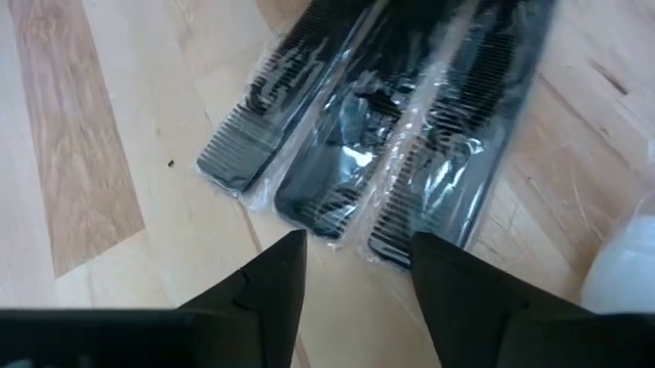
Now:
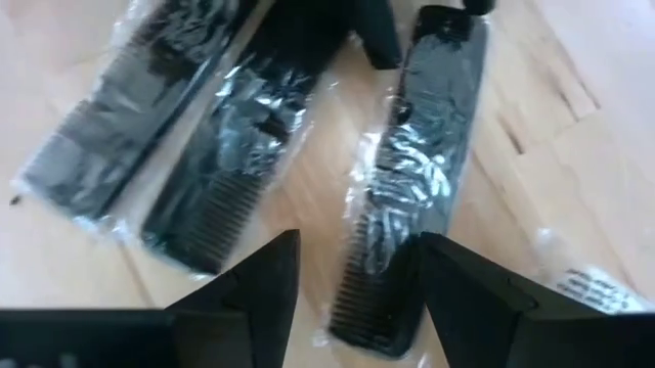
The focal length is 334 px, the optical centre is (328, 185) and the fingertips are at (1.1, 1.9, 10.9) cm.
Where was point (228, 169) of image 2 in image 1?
[347, 142]
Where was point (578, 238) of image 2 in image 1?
out of view
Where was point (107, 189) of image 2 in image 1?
[255, 168]
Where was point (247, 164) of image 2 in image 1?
[363, 137]
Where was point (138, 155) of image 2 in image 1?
[278, 140]
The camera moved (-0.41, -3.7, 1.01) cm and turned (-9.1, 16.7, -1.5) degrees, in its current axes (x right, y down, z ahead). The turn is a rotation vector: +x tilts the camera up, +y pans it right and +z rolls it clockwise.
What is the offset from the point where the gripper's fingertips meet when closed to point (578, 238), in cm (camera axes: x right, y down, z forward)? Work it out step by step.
In image 1: out of view, so can't triangulate
Depth ≈ 11.9 cm
Right of the camera = (x − centre x) × depth ÷ focal length = (578 − 328) × 11.9 ÷ 334 = 8.9 cm
Down from the camera = (y − centre y) × depth ÷ focal length = (238 − 185) × 11.9 ÷ 334 = 1.9 cm
Offset = (right, down, depth) − fingertips = (8.9, 1.9, 11.9) − (1.1, 1.9, 10.9) = (7.8, 0.0, 1.0) cm
Between the fingers? no
